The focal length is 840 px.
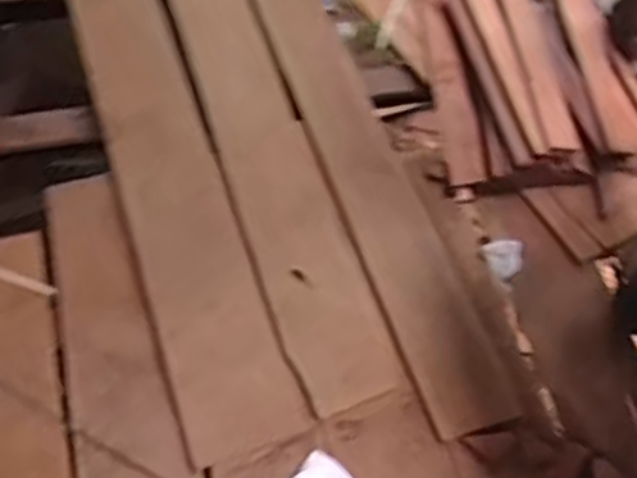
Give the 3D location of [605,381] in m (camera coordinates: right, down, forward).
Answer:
(0.497, 0.244, 1.387)

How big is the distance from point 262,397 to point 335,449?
0.166 m

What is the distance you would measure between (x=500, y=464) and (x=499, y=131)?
2.439 ft

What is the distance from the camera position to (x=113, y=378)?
4.963ft

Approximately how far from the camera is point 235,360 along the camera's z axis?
5.014ft

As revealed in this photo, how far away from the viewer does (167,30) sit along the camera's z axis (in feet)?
6.759

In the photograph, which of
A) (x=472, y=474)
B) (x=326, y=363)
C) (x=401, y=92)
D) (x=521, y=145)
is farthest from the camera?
(x=401, y=92)

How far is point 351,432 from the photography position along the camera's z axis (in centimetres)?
141.3

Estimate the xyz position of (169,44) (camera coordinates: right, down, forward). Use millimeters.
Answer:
(-321, -429, 2026)

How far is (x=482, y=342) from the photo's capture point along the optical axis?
4.912ft

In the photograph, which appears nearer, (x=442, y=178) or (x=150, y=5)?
(x=442, y=178)

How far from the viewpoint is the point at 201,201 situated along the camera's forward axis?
5.717 ft

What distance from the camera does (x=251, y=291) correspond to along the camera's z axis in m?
1.607

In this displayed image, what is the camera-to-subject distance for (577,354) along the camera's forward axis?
4.699 feet

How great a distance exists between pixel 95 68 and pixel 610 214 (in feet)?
3.789

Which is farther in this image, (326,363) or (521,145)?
(521,145)

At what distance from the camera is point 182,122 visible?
1863 millimetres

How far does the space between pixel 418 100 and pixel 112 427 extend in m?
1.015

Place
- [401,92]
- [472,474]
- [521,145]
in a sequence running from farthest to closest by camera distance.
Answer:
[401,92] > [521,145] > [472,474]

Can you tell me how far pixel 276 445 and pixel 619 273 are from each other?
73.0 cm

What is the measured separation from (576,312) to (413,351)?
30.8cm

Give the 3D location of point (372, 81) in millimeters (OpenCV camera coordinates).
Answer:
(136, -375, 2084)

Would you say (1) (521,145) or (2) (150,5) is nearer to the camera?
(1) (521,145)
